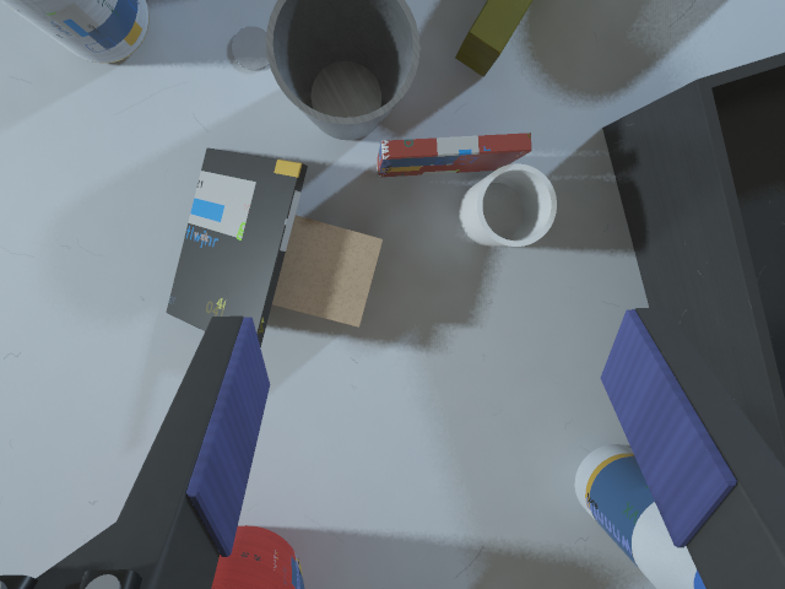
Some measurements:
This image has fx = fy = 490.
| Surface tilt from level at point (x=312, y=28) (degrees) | 82 |
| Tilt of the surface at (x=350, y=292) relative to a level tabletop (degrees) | 0 |
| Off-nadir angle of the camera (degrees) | 6 |
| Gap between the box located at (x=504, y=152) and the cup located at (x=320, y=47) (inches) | 0.4 |
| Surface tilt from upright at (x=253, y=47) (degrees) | 90 |
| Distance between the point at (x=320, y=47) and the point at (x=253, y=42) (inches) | 1.9 |
